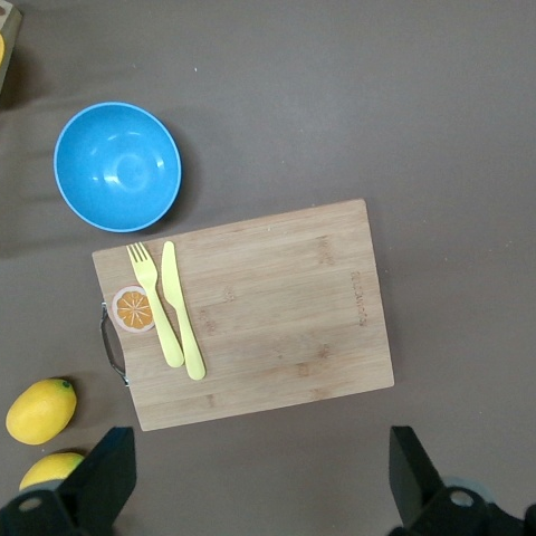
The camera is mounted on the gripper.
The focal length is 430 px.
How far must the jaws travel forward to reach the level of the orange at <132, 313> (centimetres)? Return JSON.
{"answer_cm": 35.6}
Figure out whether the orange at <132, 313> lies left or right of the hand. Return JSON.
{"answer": "left"}
